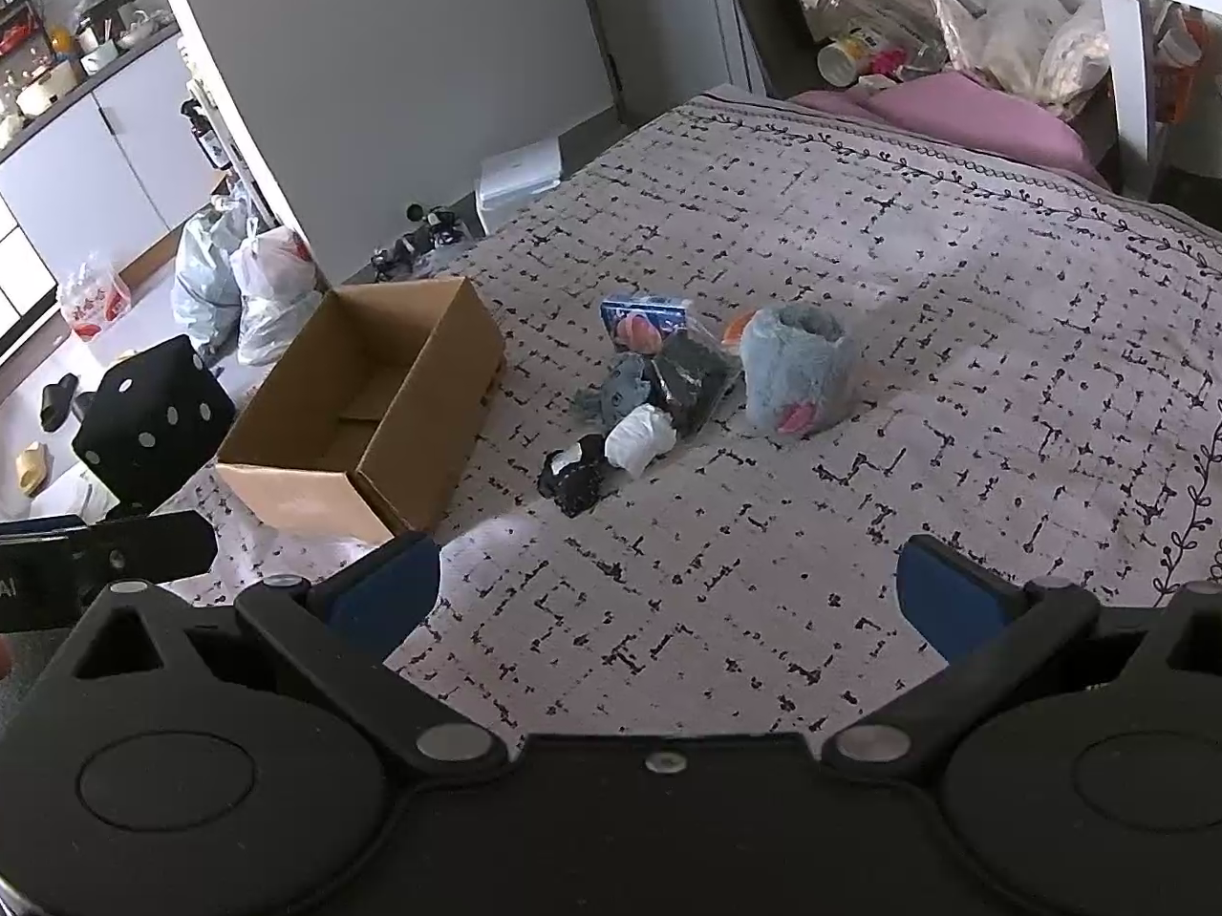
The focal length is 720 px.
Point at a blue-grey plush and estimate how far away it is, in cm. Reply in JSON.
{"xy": [793, 371], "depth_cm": 41.7}
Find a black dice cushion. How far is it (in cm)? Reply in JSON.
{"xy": [154, 420], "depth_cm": 110.9}
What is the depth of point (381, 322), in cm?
58.7
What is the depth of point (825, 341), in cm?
42.1
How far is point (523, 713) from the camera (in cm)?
36.5
